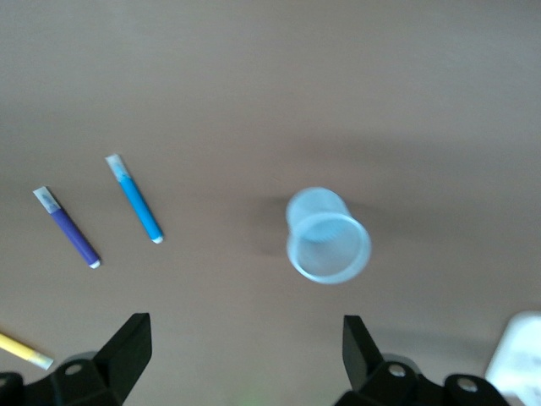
Measure the gap from the fingertips to the blue cup located at [328, 238]. In mm, please. -> Approximately 320 millimeters.
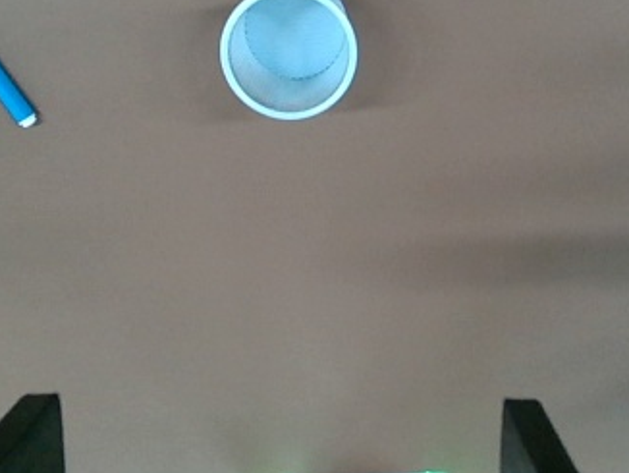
Measure the gap from the fingertips to the blue cup. In mm, please. -> Approximately 439 millimeters.
